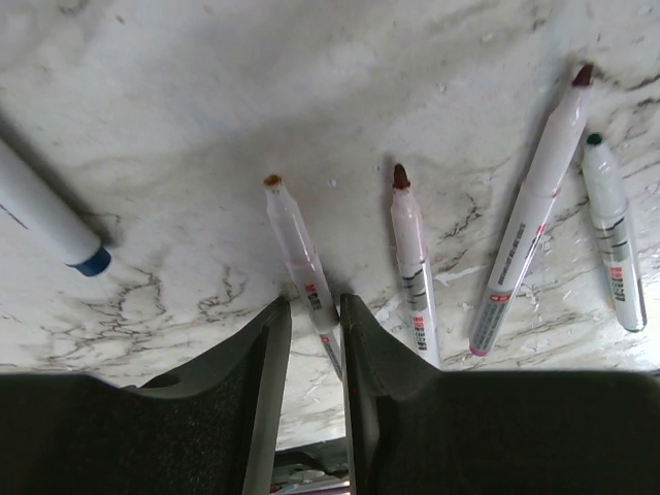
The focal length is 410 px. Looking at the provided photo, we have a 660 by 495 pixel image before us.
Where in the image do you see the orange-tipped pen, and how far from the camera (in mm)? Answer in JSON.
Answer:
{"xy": [294, 242], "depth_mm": 117}

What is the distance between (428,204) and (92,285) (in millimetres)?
108

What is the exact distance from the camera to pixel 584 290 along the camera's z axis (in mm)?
166

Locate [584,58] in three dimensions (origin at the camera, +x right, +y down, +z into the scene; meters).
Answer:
(0.054, -0.042, 0.086)

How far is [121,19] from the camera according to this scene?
0.07 metres

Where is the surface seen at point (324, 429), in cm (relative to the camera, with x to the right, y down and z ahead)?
(-0.7, 12.1, 27.6)

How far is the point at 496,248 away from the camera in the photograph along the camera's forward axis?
0.14 m

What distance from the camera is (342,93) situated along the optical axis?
0.286ft

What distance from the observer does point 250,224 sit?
0.378 ft

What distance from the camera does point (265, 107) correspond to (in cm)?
8.8

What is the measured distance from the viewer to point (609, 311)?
7.24 inches

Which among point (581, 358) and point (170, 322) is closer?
point (170, 322)

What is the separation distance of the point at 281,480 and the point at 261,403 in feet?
1.09

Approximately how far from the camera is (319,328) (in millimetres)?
151

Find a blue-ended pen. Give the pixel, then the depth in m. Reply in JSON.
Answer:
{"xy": [41, 212], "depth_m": 0.092}

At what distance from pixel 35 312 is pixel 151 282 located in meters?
0.04

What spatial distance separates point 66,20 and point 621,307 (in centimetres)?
19.8

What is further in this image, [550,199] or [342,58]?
[550,199]

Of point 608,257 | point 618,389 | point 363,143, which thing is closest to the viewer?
point 618,389
